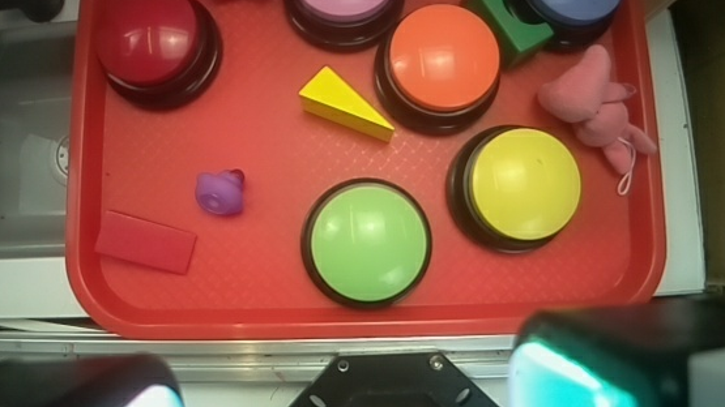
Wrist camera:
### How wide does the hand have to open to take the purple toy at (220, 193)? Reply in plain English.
Just about 1.2 inches.

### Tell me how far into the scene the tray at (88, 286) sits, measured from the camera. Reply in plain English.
10.9 inches from the camera.

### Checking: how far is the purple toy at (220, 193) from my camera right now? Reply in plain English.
Approximately 10.6 inches.

